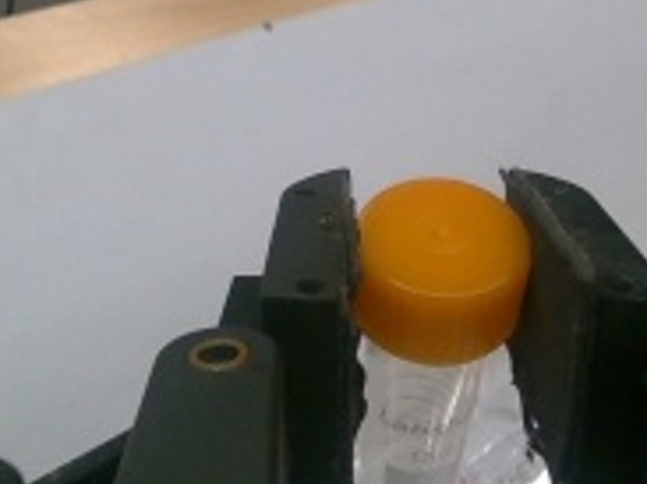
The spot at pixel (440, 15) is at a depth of 0.396 meters.
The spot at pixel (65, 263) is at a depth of 0.268 meters.
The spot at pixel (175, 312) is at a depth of 0.256 meters.
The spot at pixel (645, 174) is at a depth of 0.314 meters.
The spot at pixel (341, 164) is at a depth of 0.311 meters.
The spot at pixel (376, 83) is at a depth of 0.352 meters.
